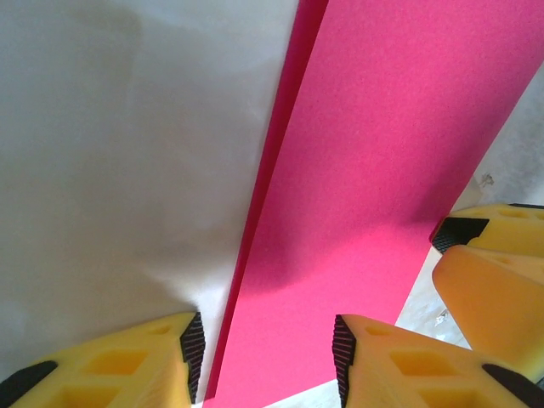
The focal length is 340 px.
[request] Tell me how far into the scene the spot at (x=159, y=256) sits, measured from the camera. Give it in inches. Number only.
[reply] 3.0
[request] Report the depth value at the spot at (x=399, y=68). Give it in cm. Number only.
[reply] 8.4
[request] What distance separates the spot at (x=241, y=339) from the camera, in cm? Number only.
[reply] 10.6
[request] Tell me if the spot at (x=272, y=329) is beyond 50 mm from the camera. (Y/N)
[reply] Y
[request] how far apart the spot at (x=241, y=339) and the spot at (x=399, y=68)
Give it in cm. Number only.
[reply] 9.0
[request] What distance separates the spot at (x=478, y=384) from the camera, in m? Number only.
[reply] 0.057
